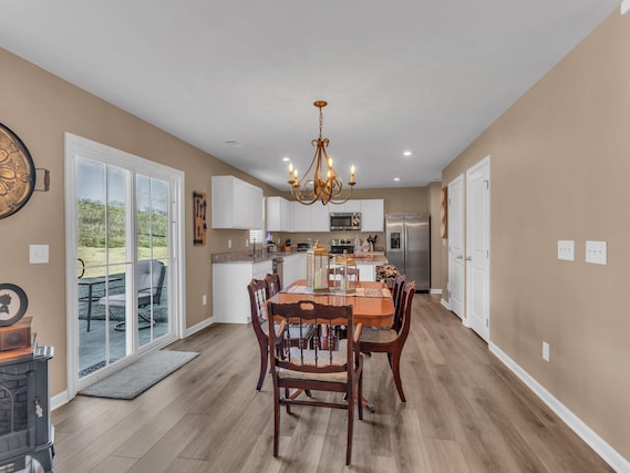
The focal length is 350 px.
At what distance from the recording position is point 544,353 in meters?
2.65

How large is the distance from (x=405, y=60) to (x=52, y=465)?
10.7 feet

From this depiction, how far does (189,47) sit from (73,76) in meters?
1.10

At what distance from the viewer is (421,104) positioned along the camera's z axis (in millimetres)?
3201

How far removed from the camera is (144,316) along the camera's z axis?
380cm

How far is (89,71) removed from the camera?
8.35ft

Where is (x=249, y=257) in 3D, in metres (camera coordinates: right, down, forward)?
(-1.15, 0.37, 6.13)

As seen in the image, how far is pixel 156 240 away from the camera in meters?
3.88

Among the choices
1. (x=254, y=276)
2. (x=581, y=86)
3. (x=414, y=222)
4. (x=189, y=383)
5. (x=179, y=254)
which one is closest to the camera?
(x=581, y=86)

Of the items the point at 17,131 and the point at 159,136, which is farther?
the point at 159,136

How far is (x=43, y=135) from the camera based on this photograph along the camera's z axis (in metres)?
2.49

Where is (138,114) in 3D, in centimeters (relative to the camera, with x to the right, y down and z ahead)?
(-174, -120, 343)

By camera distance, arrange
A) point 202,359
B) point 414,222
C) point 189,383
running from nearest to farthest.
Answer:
point 189,383
point 202,359
point 414,222

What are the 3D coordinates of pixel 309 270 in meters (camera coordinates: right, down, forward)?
(-0.05, 0.30, 3.06)

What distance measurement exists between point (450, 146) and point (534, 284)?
244cm

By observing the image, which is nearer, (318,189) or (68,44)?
(68,44)

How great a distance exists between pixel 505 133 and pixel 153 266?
3918 mm

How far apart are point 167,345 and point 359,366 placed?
2.77 m

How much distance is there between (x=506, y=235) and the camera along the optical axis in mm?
3383

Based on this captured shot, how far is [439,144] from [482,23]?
8.77 ft

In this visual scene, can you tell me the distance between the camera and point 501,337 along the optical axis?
3504 mm

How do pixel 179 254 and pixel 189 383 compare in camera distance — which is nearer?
pixel 189 383

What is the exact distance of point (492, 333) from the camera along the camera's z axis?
3.76 metres
